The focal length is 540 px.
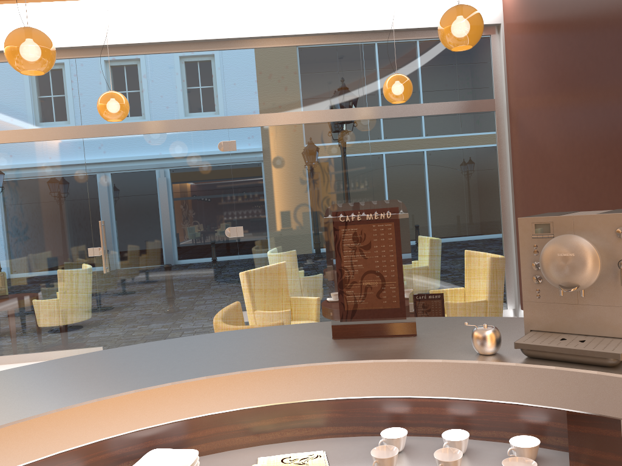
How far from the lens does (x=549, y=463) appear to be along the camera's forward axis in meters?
1.36

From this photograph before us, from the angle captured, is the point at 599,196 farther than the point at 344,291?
Yes

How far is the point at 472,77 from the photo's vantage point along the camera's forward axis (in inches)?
252

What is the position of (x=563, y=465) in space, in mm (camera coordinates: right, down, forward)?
(629, 579, 1339)

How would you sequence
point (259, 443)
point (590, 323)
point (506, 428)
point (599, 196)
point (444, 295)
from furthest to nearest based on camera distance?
point (599, 196) > point (444, 295) > point (259, 443) > point (506, 428) > point (590, 323)

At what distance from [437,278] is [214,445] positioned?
206 inches

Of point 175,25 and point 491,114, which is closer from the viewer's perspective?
point 175,25

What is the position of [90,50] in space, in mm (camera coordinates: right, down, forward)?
(-2487, -2063, 6068)

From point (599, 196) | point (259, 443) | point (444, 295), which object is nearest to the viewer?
point (259, 443)

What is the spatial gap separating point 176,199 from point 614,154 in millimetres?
4433

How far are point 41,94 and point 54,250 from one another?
1763 mm

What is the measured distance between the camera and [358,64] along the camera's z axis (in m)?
6.31

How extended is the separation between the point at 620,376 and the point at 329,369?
668mm

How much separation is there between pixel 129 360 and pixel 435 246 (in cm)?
528

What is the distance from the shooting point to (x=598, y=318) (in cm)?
130

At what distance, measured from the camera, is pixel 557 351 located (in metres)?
1.25

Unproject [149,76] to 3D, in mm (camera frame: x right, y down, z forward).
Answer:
(-1838, -1789, 6138)

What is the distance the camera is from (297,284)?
6.36 m

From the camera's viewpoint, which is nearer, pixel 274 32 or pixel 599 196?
pixel 599 196

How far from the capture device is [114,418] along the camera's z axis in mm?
1279

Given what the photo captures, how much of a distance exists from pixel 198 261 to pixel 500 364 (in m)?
5.26

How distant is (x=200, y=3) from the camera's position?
237 inches

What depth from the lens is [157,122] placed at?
6.16 meters
